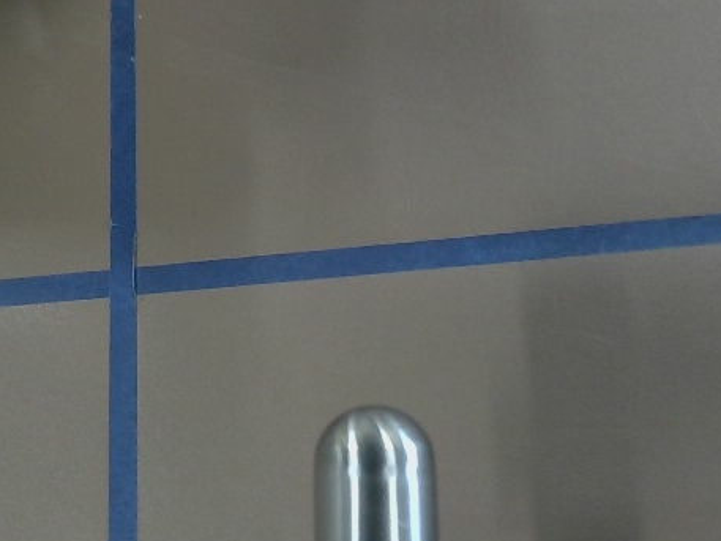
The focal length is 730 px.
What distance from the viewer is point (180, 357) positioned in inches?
8.78

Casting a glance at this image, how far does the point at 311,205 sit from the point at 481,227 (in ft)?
0.171

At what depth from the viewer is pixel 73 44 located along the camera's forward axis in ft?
0.825

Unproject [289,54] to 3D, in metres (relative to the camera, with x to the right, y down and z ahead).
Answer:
(-0.023, -0.070, 0.240)

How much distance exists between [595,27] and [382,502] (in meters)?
0.163

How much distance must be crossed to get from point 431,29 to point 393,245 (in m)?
0.071

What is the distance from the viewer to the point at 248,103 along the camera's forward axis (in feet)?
0.782

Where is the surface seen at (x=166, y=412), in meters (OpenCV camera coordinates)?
(-0.059, 0.043, 0.220)

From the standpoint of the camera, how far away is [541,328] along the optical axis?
21.2cm

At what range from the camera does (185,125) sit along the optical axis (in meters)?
0.240

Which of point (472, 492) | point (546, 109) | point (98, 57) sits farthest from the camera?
point (98, 57)

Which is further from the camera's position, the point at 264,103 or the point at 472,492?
the point at 264,103

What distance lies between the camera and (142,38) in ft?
0.815

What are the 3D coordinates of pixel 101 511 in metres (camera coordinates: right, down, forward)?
(-0.078, 0.073, 0.216)

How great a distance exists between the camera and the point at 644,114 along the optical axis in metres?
0.221

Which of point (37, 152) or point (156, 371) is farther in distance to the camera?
point (37, 152)

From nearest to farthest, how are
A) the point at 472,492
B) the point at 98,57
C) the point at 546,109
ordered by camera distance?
the point at 472,492
the point at 546,109
the point at 98,57

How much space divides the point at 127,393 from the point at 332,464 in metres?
0.102

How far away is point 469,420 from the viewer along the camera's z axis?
0.208 m

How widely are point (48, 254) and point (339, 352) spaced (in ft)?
0.334

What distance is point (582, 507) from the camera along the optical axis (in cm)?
20.0

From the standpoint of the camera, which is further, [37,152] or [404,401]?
[37,152]

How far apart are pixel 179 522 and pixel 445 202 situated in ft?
0.407
